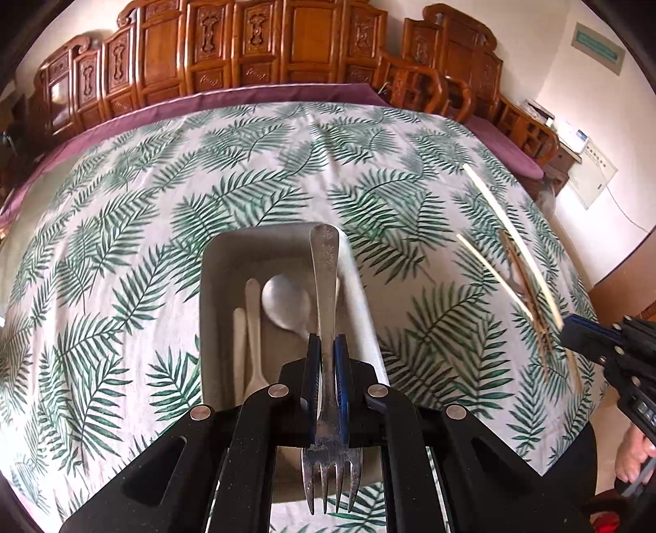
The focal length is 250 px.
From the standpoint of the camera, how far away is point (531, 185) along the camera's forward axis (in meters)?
0.878

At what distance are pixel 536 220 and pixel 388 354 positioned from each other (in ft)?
1.537

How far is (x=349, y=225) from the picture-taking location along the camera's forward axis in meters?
0.294

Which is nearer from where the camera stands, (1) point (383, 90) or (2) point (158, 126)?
(2) point (158, 126)

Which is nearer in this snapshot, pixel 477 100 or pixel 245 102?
pixel 245 102

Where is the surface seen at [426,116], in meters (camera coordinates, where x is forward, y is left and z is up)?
(0.553, -0.273, 0.451)

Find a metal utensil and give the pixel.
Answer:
(326, 273)

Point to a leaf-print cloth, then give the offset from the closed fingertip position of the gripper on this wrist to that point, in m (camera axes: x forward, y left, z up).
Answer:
(123,246), offset (0.109, 0.258, 0.076)

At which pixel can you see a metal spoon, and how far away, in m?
(284, 303), 0.215 m

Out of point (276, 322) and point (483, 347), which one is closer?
point (276, 322)

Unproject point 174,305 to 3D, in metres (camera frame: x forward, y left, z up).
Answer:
(0.215, 0.152, -0.026)

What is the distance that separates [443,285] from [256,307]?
203 mm

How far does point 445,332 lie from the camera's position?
23.8cm

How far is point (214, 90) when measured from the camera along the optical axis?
801 mm

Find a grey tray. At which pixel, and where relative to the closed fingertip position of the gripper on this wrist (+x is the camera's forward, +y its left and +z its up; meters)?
[212,287], offset (0.066, 0.096, 0.028)

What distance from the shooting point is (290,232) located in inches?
8.59

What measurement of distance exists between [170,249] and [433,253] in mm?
313

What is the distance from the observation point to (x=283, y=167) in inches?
13.37

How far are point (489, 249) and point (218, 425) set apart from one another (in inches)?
14.95

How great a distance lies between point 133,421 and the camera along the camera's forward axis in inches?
5.90

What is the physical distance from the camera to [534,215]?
0.403 metres
